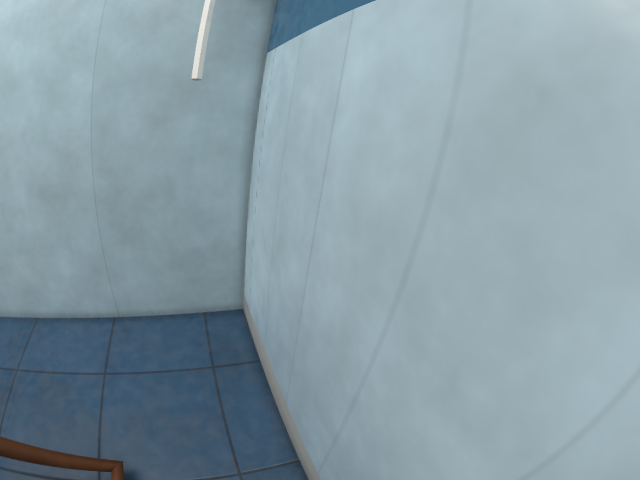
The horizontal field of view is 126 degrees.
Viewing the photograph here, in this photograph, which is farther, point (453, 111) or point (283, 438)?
point (283, 438)

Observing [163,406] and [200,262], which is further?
[200,262]

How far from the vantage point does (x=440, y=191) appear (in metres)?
0.215

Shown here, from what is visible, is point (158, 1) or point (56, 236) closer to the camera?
point (158, 1)

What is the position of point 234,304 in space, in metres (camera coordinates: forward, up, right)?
(1.058, -0.247, -0.327)

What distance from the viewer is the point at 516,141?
149 mm

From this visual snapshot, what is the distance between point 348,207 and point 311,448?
50.3cm

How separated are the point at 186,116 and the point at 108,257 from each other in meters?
0.518

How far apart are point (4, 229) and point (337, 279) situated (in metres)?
1.085

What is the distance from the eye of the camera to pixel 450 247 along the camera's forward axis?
20.8 cm

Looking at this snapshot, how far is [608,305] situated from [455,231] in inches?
4.92

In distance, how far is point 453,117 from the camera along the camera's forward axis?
194 millimetres

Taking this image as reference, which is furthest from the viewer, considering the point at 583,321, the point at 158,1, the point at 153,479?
the point at 158,1

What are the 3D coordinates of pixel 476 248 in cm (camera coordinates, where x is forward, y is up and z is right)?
(18.6, -0.6, 11.1)

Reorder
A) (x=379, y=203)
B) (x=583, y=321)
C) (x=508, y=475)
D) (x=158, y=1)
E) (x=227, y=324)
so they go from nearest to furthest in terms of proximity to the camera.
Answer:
1. (x=583, y=321)
2. (x=508, y=475)
3. (x=379, y=203)
4. (x=158, y=1)
5. (x=227, y=324)

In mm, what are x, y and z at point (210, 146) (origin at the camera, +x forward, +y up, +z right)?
(771, 271, -318)

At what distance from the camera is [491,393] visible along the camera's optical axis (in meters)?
0.165

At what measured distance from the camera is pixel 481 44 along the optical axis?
0.512 feet

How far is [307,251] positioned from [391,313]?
0.218 meters

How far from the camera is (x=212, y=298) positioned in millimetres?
1006

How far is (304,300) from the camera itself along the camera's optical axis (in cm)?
48.9

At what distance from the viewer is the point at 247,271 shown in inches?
37.66

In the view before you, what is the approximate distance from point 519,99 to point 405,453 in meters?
0.340
